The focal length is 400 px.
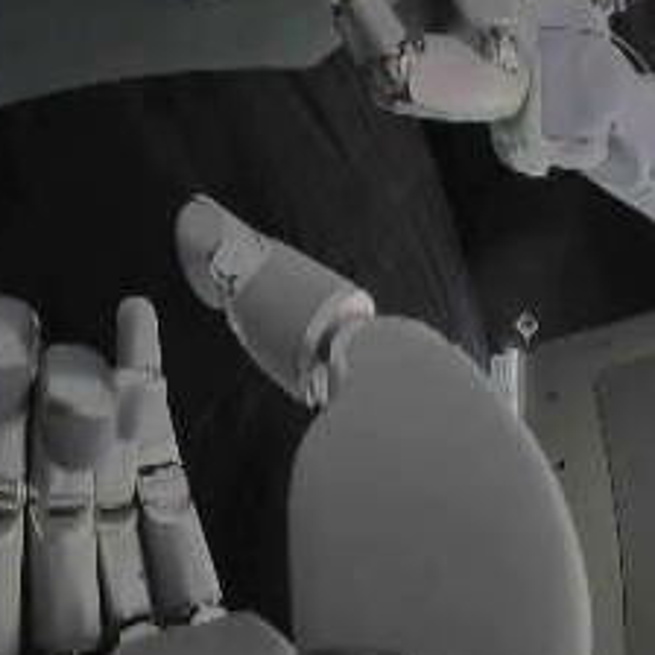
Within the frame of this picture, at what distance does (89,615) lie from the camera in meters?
0.07

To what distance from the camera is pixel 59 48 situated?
0.25 m

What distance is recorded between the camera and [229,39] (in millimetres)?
465

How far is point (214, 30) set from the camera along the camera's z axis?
1.386ft

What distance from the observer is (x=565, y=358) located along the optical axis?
8.721 ft

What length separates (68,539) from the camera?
77 mm

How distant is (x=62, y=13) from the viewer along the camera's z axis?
0.725 feet

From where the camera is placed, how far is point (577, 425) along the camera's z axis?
231.0 cm

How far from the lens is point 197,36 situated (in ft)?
1.34
